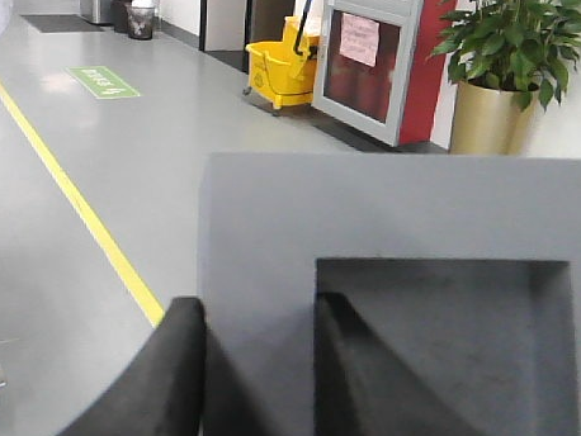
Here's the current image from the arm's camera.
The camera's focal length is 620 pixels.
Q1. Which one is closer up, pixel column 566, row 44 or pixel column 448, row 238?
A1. pixel column 448, row 238

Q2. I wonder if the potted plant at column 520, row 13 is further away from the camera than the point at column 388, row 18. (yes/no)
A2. No

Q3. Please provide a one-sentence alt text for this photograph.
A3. A grey, box-like object with an open recess stands before a grey floor marked with a yellow line.

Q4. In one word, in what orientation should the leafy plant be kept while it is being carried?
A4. Upright

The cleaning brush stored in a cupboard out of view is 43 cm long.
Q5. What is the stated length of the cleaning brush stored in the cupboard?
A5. 43 cm

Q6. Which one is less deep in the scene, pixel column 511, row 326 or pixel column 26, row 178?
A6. pixel column 511, row 326

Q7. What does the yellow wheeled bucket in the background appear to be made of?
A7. Plastic

